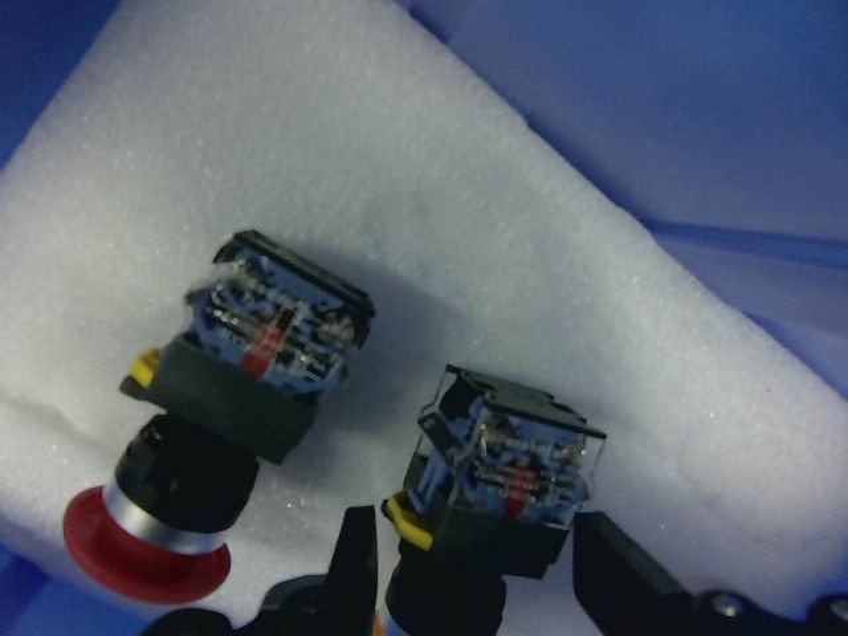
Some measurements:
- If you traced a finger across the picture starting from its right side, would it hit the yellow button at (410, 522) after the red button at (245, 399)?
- No
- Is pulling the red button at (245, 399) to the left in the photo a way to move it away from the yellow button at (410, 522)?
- Yes
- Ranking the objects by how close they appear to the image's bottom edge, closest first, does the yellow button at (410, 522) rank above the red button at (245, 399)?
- Yes
